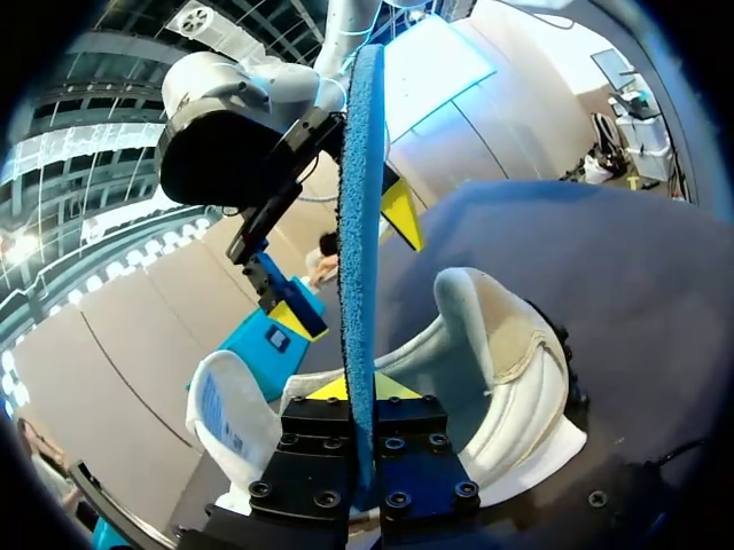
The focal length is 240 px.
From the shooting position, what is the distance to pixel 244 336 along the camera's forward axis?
16.09 inches

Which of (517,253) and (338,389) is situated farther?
(517,253)

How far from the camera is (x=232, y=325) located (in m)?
2.057

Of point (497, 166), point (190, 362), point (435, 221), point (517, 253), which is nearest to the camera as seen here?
point (517, 253)

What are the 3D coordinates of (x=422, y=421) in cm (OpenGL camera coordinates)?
(1.9, -4.7, -7.0)

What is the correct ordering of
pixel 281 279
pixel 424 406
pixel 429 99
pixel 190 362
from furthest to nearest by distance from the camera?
pixel 190 362
pixel 429 99
pixel 281 279
pixel 424 406

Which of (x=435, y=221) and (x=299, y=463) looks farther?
(x=435, y=221)

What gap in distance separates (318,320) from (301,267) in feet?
8.727

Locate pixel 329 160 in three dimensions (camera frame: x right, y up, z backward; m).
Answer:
(-0.344, 1.164, -2.134)

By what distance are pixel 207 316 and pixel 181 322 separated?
0.286 m

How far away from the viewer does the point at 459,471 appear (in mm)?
47

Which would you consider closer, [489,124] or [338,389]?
[338,389]

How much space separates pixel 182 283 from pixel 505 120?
3200 millimetres

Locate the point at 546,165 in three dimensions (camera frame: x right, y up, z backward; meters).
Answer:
(1.654, 1.053, -1.564)

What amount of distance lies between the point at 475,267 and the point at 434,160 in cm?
186.6

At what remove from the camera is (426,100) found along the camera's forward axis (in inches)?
52.62

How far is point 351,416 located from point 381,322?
0.323 metres

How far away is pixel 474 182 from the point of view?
0.737 meters

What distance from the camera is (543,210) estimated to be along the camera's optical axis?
0.290 meters

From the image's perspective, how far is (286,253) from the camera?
8.754 ft

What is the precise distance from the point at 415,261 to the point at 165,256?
2341 millimetres

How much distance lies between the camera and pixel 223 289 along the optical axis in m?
2.168

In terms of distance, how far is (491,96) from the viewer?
137.8 centimetres
